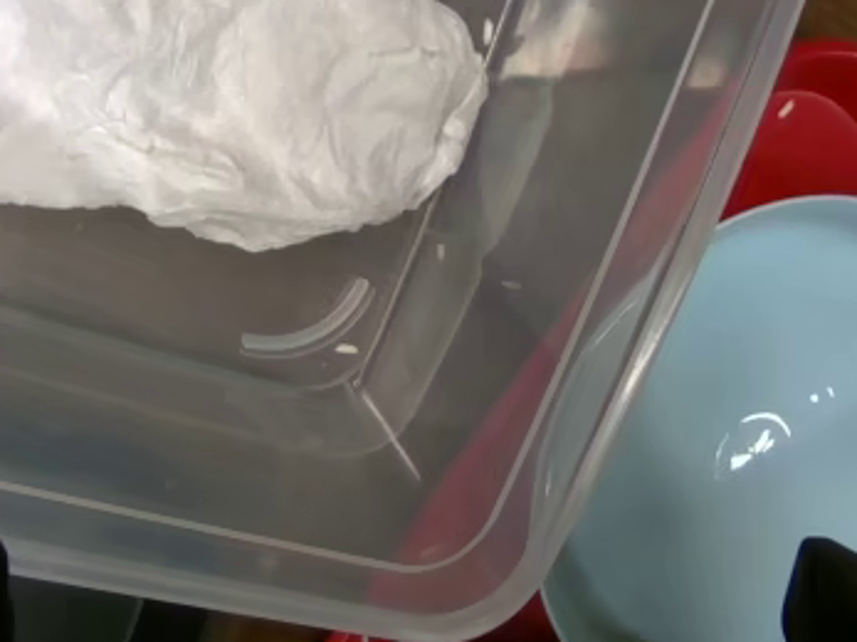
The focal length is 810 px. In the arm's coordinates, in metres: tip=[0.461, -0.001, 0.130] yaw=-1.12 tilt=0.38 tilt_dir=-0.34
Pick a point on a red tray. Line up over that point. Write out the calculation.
Red tray: at (855, 137)
Spot straight below the gripper: (271, 327)
Gap right in the image ~ 0.197 m
Gap up in the image ~ 0.054 m
Image right, in the arm's axes = (cos(yaw), sin(yaw)) = (cos(-1.12), sin(-1.12)) = (0.436, -0.900)
Image up, in the arm's axes = (-sin(yaw), cos(yaw)) = (0.900, 0.436)
Move = gap right * image right + gap up * image up = 0.197 * (0.436, -0.900) + 0.054 * (0.900, 0.436) = (0.134, -0.154) m
Target = tip + move = (0.461, -0.001) + (0.134, -0.154) = (0.595, -0.155) m
Distance to move = sqrt(0.134**2 + (-0.154)**2) = 0.204 m
Already lined up (within 0.02 m)? 0.204 >= 0.02, so no
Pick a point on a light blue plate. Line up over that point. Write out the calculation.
Light blue plate: at (816, 421)
Spot straight below the gripper: (271, 327)
Gap right in the image ~ 0.190 m
Gap up in the image ~ -0.045 m
Image right, in the arm's axes = (cos(yaw), sin(yaw)) = (cos(-1.12), sin(-1.12)) = (0.436, -0.900)
Image up, in the arm's axes = (-sin(yaw), cos(yaw)) = (0.900, 0.436)
Move = gap right * image right + gap up * image up = 0.190 * (0.436, -0.900) + (-0.045) * (0.900, 0.436) = (0.042, -0.191) m
Target = tip + move = (0.461, -0.001) + (0.042, -0.191) = (0.503, -0.192) m
Distance to move = sqrt(0.042**2 + (-0.191)**2) = 0.196 m
Already lined up (within 0.02 m)? 0.196 >= 0.02, so no
